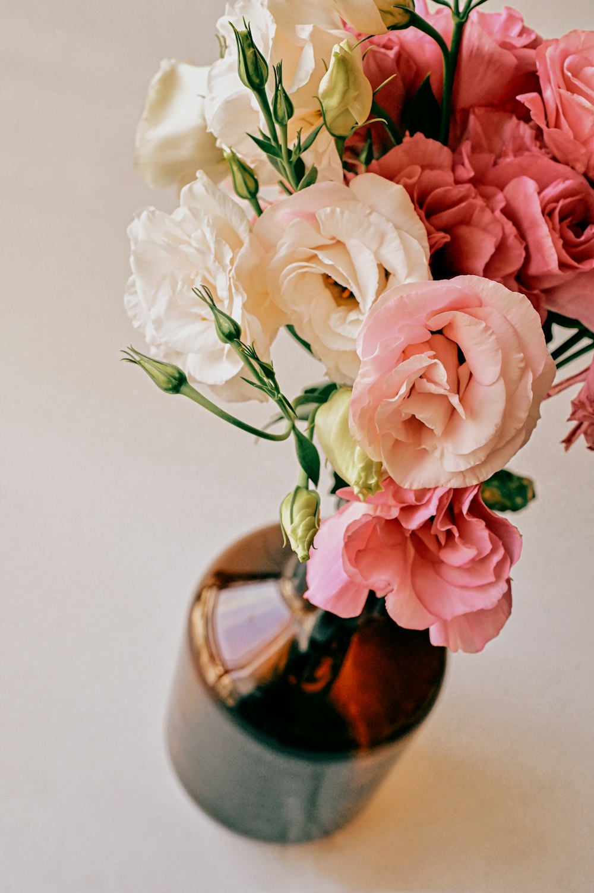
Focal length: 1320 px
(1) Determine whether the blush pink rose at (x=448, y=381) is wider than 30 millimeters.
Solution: yes
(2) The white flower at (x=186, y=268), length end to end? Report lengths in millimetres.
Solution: 62
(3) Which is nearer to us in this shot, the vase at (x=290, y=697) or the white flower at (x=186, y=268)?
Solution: white flower
